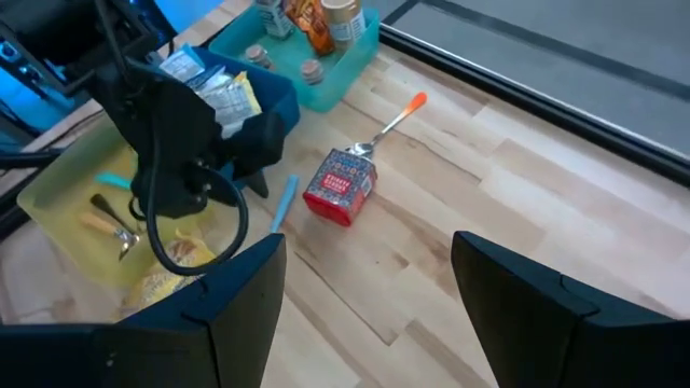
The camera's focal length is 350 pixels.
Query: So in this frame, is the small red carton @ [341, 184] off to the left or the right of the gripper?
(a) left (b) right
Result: a
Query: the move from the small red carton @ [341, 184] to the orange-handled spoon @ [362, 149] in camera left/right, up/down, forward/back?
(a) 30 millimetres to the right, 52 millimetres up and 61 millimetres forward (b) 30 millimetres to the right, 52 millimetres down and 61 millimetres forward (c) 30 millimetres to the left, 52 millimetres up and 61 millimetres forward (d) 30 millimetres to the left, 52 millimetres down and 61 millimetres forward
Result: a
